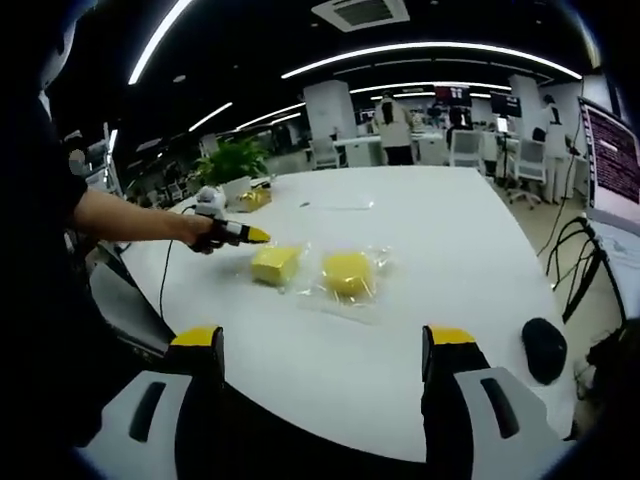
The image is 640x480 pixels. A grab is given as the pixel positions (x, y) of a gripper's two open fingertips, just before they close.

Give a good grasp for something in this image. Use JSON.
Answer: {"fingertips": [[323, 281], [374, 272]]}

